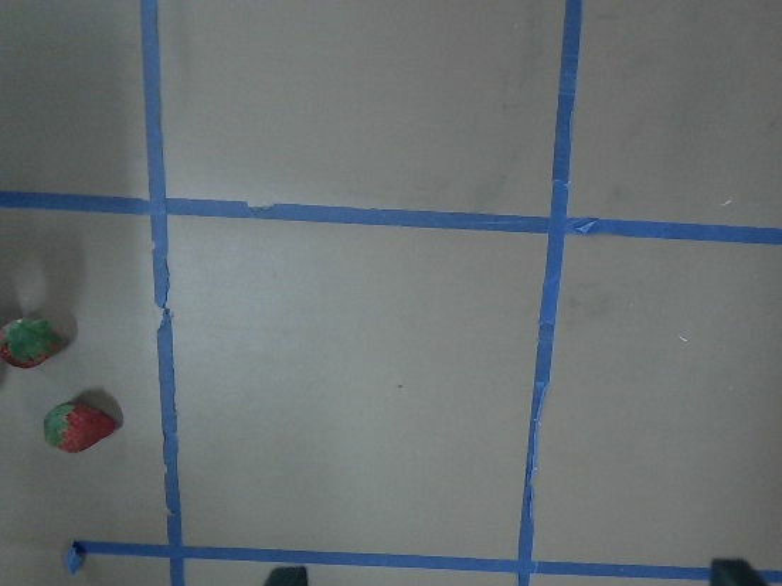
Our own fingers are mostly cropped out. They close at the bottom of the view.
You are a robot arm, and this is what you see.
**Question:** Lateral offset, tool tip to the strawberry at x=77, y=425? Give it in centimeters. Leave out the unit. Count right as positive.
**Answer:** -24.7

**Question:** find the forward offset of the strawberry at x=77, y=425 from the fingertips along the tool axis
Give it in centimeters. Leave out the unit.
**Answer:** 24.0

